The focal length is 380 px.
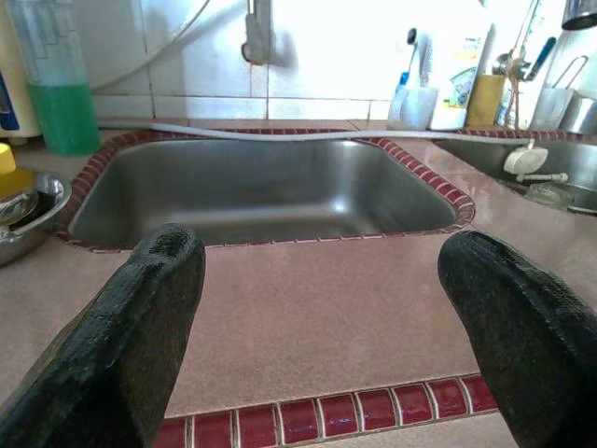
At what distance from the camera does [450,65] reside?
2.015 feet

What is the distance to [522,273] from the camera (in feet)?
0.245

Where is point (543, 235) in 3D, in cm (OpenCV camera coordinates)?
(23.0, 1.2, 35.0)

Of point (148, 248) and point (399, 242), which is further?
point (399, 242)

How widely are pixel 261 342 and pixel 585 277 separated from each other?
0.860 ft

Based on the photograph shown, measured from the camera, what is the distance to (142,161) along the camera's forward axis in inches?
21.10

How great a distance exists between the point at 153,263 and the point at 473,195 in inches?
16.46

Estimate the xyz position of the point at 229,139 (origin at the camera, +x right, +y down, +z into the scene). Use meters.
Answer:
(-0.111, -0.129, 0.577)

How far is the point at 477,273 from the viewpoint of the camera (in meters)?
0.086

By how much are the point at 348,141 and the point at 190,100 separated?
0.888 ft

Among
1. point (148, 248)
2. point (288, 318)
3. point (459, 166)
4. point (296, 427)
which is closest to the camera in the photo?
point (148, 248)

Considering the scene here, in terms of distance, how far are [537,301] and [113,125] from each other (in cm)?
60.2

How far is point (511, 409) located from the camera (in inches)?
2.95

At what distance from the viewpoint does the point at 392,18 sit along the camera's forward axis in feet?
2.068

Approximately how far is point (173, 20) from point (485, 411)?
0.617 m

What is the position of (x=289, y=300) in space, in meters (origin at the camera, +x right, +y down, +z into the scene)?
(-0.007, 0.051, 0.248)

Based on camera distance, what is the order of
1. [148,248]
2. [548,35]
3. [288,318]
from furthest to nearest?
[548,35] > [288,318] > [148,248]

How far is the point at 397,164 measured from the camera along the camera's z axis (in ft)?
1.771

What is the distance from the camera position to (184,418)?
17.4 cm

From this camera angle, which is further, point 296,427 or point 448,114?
point 448,114

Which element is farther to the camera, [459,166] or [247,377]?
[459,166]

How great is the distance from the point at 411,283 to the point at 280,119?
47.4cm

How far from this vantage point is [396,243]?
319mm
